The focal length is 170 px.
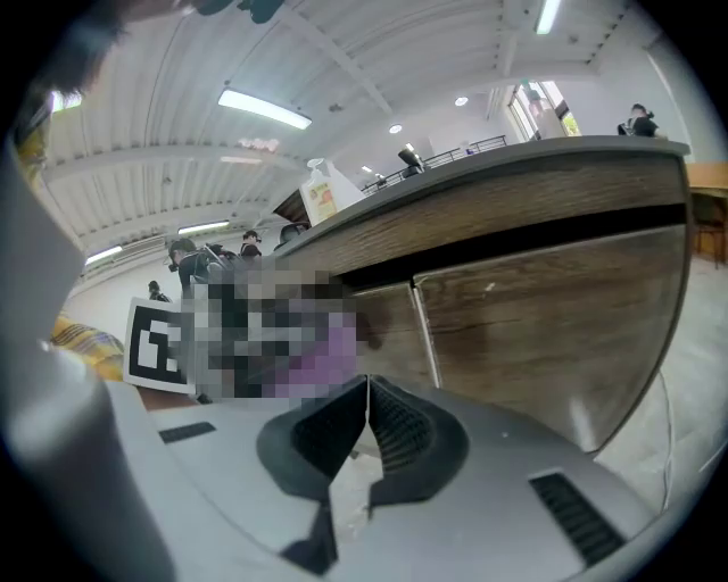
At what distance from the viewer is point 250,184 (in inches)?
109.73

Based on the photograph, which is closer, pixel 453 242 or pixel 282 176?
pixel 453 242

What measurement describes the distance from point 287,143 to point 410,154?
3.142 metres

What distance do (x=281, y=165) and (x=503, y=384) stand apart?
375.9cm

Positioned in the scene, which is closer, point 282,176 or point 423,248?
point 423,248

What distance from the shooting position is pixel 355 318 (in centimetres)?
23.3

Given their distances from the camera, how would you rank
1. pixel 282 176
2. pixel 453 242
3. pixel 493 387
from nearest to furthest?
pixel 453 242
pixel 493 387
pixel 282 176

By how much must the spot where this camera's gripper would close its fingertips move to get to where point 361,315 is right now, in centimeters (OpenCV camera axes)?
(-0.1, -2.1, 12.0)

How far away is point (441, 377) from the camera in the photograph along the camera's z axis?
20.6 cm

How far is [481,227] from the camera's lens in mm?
129

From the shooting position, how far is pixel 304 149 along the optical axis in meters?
2.587

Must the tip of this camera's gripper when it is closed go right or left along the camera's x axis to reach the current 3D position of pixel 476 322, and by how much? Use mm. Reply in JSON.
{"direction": "right", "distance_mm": 121}

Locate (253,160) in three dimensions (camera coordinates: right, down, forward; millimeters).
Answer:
(-1818, -2080, 2061)

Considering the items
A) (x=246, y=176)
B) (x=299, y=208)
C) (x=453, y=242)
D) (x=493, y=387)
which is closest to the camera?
(x=453, y=242)

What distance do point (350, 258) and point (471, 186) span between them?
142 millimetres

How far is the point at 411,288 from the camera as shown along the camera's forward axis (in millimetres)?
184

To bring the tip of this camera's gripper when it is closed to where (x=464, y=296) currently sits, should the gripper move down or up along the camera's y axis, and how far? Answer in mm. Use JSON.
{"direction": "up", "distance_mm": 48}

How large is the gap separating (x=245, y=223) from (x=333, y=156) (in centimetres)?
312.0

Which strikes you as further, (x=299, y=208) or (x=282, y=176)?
(x=299, y=208)

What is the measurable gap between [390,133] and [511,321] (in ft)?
12.415

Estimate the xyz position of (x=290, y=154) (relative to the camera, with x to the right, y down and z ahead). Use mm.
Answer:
(-1425, -2556, 2558)

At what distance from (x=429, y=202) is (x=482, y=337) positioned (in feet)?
0.488

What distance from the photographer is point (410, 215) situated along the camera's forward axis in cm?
15.3

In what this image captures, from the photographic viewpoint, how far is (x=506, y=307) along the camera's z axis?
0.143m

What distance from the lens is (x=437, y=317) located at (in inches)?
7.13

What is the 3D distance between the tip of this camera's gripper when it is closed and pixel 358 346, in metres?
0.146

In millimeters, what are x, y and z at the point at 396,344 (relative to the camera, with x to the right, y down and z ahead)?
(38, 71, 218)
